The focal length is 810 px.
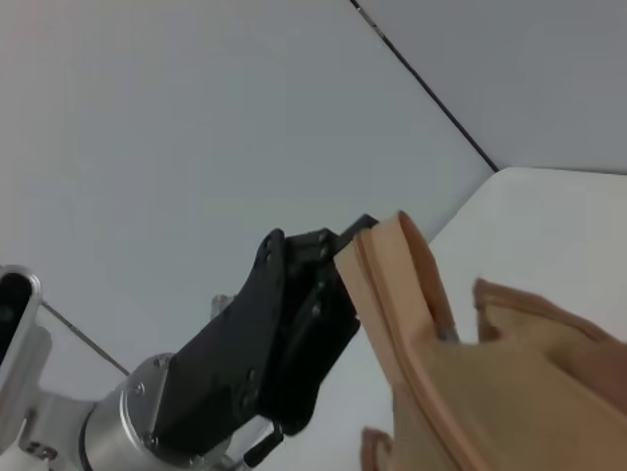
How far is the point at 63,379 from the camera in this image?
72.6 centimetres

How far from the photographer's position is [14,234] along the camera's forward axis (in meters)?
0.69

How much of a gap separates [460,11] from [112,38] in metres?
0.30

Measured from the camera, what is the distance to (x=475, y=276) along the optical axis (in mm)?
723

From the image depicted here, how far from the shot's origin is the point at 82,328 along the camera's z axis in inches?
28.57

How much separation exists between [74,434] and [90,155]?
378mm

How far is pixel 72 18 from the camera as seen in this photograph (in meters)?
0.69

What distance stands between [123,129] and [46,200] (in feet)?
0.30

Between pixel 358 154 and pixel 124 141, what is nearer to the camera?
pixel 124 141

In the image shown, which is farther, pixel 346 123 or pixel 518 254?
pixel 346 123

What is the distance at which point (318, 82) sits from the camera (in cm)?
77.3

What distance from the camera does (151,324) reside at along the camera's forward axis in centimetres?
74.8

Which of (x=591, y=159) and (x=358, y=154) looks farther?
(x=358, y=154)

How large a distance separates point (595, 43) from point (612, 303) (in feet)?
0.59

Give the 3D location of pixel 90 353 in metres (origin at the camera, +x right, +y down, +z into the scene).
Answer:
(-0.202, 0.107, 0.732)

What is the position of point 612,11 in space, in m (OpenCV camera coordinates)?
(0.194, -0.146, 0.532)

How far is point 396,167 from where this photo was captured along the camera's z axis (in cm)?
81.3
